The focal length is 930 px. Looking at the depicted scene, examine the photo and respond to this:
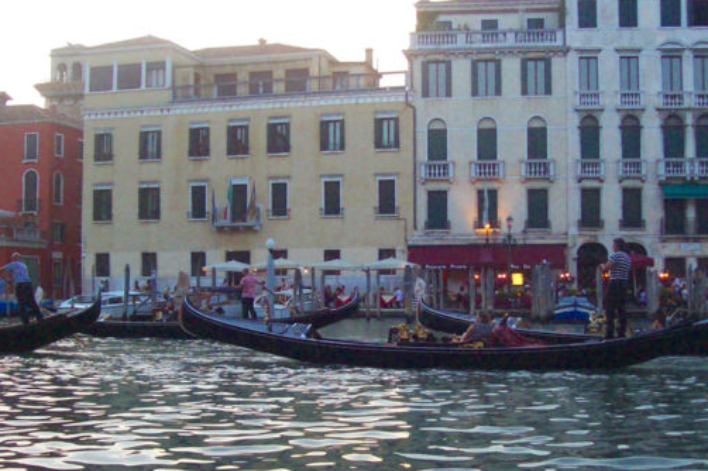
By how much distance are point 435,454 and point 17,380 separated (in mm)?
6487

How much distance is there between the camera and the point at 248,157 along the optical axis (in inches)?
1193

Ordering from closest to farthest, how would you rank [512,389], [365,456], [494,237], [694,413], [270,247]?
[365,456]
[694,413]
[512,389]
[270,247]
[494,237]

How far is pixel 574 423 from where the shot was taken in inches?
273

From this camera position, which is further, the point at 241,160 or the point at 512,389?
the point at 241,160

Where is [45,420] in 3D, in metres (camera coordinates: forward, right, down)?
(7.25, -2.40, 1.44)

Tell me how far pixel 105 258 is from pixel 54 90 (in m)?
17.3

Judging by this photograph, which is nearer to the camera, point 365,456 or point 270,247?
point 365,456

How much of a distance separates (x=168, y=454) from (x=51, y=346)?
11.6 m

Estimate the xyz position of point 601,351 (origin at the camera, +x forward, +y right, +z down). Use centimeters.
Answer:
(1048, 282, 132)

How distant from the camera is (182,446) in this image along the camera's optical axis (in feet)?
19.9

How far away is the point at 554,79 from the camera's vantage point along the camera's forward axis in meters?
28.6

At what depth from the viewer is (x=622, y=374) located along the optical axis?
35.2ft

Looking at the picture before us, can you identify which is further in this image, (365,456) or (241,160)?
(241,160)

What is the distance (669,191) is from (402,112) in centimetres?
842

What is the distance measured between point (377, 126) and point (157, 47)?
8.01 metres

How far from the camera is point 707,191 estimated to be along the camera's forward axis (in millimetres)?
27618

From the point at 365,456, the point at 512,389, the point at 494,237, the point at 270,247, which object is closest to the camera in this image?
the point at 365,456

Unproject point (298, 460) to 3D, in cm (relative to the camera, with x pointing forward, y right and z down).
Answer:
(555, -33, 135)

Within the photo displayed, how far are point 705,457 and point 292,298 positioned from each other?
18246mm

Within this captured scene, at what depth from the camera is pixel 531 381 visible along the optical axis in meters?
10.0

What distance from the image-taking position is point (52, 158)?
34.1 metres

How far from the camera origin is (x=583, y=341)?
1095cm
